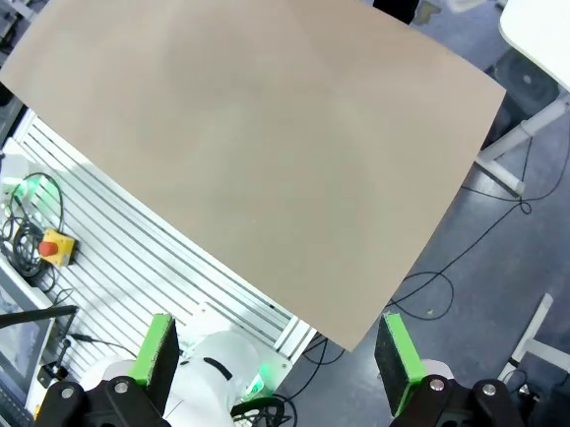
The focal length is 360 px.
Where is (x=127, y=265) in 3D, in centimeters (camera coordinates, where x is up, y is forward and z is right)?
(-12.2, 78.9, -37.5)

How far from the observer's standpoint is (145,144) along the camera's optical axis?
666 millimetres

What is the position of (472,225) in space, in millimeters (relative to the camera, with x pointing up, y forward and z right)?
(-51, 1426, 823)

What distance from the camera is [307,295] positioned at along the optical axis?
0.600m

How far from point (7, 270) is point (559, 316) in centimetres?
220.4

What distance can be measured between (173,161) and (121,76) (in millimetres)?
258

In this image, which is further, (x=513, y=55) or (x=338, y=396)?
(x=338, y=396)

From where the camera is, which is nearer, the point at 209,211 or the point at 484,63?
the point at 209,211

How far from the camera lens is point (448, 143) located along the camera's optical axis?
603 mm

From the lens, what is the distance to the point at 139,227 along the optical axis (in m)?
0.794

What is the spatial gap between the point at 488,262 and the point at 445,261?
21.6 cm

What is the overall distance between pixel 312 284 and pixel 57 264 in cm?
62.2

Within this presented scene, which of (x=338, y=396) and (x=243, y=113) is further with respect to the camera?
(x=338, y=396)

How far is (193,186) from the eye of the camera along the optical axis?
2.113 feet

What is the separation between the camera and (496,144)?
121.5cm

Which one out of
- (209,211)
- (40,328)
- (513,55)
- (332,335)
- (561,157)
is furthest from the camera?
(561,157)

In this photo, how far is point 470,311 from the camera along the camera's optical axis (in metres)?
1.385

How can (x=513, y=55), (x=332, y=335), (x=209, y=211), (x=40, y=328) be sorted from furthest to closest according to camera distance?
(x=513, y=55), (x=40, y=328), (x=209, y=211), (x=332, y=335)

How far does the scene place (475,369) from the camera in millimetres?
1348

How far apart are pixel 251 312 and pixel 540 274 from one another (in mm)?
1417

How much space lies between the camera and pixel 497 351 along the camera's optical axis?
1343 millimetres

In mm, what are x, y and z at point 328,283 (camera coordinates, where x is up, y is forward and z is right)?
(-120, 599, 74)

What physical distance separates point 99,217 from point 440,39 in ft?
5.545
